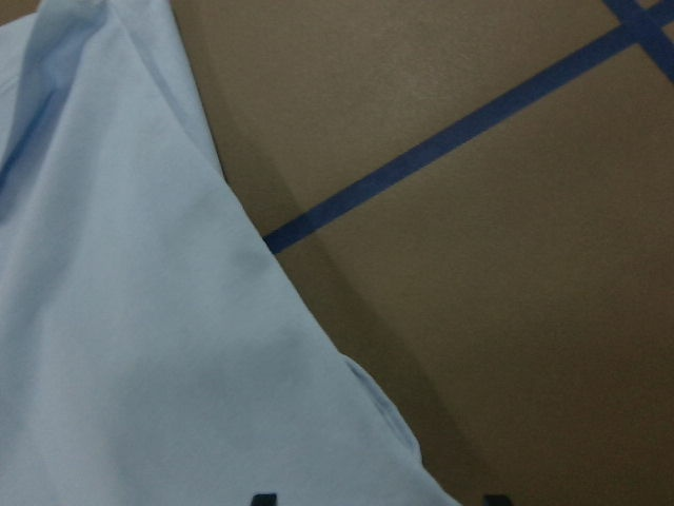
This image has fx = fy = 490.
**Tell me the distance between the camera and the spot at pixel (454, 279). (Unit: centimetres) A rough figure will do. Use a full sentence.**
Looking through the camera, the spot at pixel (454, 279) is about 19 cm away.

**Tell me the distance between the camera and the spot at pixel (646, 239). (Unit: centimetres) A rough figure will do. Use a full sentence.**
Looking through the camera, the spot at pixel (646, 239) is about 18 cm away.

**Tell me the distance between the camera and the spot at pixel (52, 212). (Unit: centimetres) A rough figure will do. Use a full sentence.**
Looking through the camera, the spot at pixel (52, 212) is about 25 cm away.

